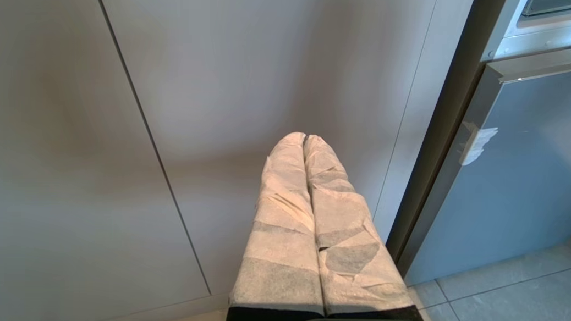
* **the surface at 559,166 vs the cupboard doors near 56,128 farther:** The surface at 559,166
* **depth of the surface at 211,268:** 897 mm
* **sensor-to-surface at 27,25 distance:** 393 mm
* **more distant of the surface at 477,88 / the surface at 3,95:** The surface at 477,88
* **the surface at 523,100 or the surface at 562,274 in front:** The surface at 523,100
